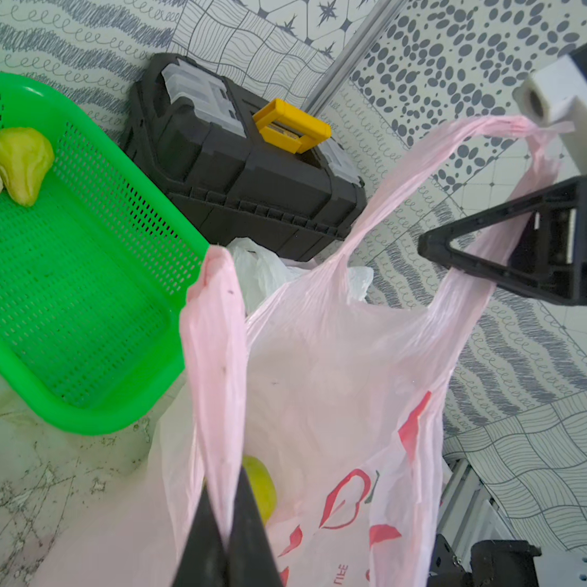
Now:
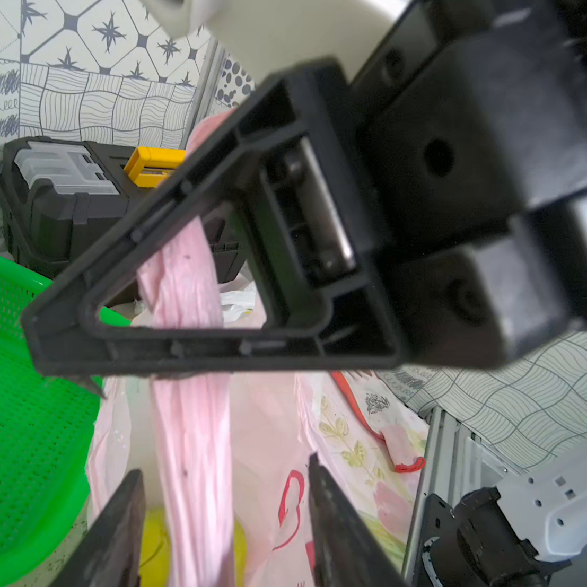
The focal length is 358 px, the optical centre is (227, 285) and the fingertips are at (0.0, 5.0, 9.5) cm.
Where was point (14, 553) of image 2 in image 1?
[82, 413]
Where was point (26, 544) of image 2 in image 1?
[92, 414]
